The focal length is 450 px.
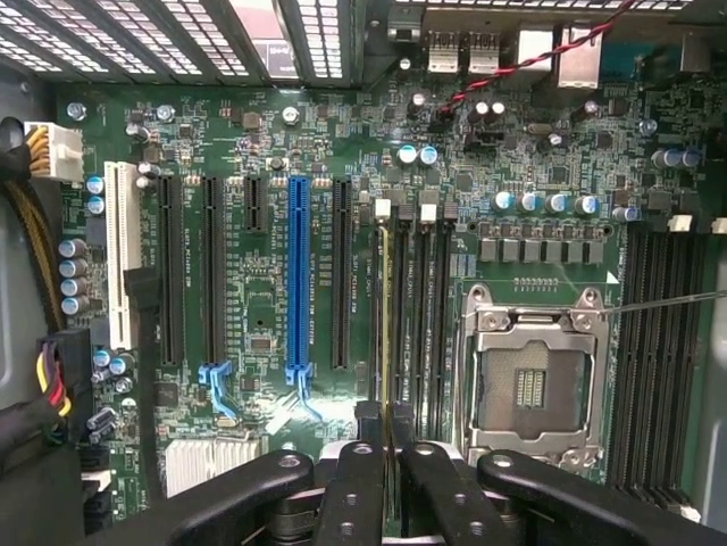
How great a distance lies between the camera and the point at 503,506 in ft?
0.316

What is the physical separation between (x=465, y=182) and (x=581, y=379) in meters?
0.115

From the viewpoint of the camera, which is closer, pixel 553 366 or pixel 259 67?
pixel 259 67

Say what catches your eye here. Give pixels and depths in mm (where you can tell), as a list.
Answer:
- motherboard (262, 330): 222 mm
- ram (386, 330)
- open CPU socket (534, 381): 225 mm

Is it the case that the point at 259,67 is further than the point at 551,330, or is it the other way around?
the point at 551,330

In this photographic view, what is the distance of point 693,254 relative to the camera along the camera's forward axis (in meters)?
0.216

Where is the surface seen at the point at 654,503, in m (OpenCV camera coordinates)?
(0.147, 0.112, 0.222)

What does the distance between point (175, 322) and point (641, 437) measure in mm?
241

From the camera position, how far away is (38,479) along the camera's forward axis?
17.7 centimetres

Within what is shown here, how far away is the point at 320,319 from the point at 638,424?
0.169m

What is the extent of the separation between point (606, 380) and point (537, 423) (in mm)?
41

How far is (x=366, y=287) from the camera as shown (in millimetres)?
220

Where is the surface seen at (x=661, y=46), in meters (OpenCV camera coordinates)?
(0.133, -0.103, 0.196)

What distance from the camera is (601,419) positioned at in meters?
0.229

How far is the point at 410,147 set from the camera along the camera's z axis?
0.205 meters

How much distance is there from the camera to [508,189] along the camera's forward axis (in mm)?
216

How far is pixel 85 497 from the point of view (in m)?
0.214

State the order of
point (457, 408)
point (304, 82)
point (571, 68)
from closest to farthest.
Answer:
point (571, 68), point (304, 82), point (457, 408)
